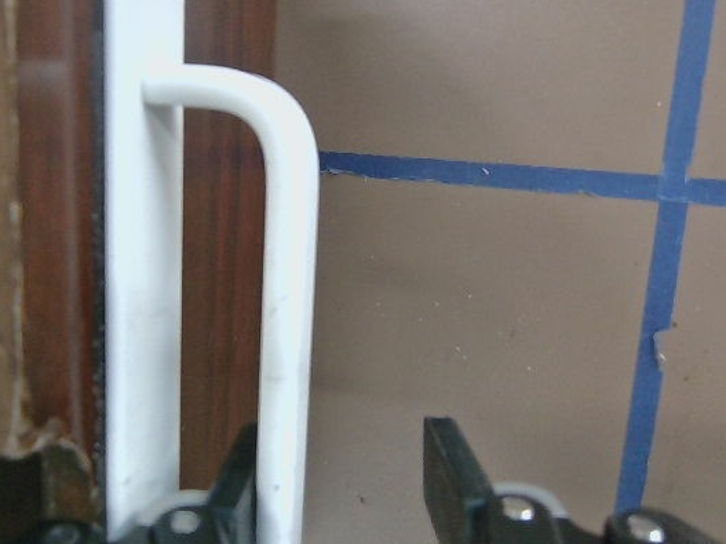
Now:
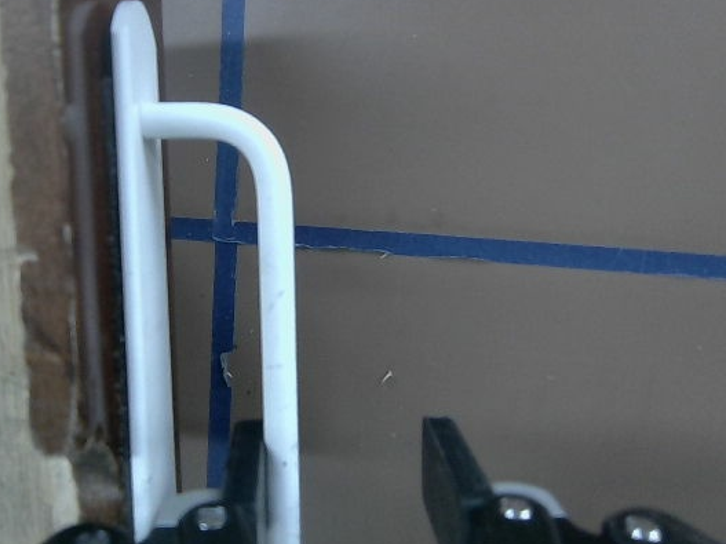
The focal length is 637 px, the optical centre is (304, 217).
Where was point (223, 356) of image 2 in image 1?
[658, 334]
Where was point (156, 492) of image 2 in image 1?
moved
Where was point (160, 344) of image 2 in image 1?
moved
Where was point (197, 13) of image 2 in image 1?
out of view
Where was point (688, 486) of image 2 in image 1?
out of view
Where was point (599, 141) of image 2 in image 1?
out of view
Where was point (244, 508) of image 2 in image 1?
on the gripper
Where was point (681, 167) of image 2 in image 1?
out of view
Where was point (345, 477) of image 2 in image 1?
out of view
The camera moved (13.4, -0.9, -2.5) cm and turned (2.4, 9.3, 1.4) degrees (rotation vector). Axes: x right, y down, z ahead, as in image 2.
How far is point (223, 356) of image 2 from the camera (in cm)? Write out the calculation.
Match in image 1: (658, 334)
Lens distortion: small
Without the rotation = (658, 334) rotated by (-2.4, -9.3, -1.4) degrees = (538, 345)
Shift in x = 538 - 223 = 315 px
Pixels from centre = 538 - 304 = 234 px
Depth = (focal length × move right - pixels from centre × move ahead) / shift = (637 × 13.4 - 234 × (-2.5)) / 315 = (8535.8 - (-585)) / 315 = 9120.8 / 315 = 29.0 cm
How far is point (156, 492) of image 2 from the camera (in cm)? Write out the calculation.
Match in image 1: it moved, so can't triangulate
Depth ≈ 14.8 cm
